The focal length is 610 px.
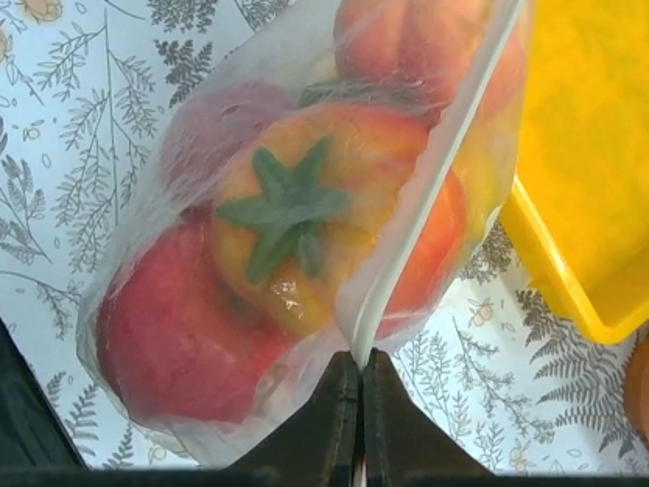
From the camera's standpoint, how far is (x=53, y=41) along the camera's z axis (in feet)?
1.214

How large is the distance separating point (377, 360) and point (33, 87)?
0.315 m

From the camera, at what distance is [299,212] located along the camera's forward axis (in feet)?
0.575

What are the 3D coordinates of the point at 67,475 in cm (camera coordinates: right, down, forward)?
(-1.4, 1.3, 3.4)

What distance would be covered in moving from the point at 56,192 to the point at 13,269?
1.99 inches

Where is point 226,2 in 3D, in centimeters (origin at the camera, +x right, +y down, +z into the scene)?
(-6.0, -14.9, 39.3)

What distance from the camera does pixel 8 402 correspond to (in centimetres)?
35.5

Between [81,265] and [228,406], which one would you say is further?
[81,265]

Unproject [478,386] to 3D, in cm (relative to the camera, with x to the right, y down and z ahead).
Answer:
(10.8, 10.0, 41.6)

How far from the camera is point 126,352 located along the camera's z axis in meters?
0.206

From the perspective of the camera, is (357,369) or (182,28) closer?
(357,369)

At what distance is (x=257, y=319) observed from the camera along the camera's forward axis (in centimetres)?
18.4

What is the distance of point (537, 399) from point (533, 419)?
0.015m

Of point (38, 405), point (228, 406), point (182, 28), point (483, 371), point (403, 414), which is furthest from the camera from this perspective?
point (483, 371)

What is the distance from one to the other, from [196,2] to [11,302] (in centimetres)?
20.9

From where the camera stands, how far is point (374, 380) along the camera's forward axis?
11.8cm

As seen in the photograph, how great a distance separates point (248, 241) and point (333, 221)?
0.029m

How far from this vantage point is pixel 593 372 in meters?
0.438

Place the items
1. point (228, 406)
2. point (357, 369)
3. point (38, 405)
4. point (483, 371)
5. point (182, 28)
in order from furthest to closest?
point (483, 371) → point (182, 28) → point (38, 405) → point (228, 406) → point (357, 369)

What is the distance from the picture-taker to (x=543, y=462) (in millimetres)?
425

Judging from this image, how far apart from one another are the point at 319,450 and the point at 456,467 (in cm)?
1.9

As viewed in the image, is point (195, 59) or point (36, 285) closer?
point (36, 285)

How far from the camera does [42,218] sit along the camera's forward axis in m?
0.363
